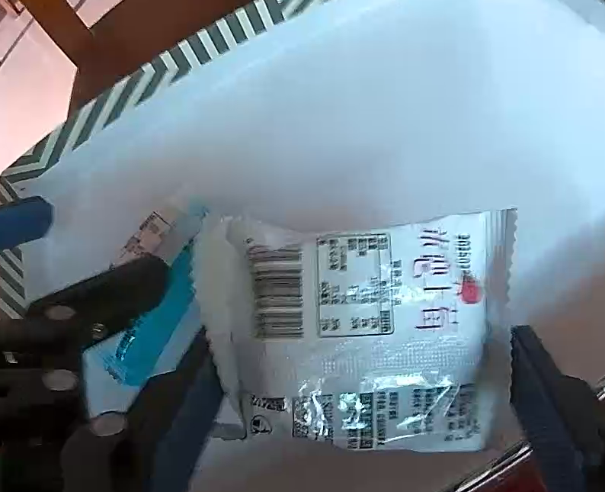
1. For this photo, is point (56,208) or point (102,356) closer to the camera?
point (102,356)
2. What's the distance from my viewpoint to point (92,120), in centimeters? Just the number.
22.5
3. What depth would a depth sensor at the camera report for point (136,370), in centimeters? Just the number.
17.0
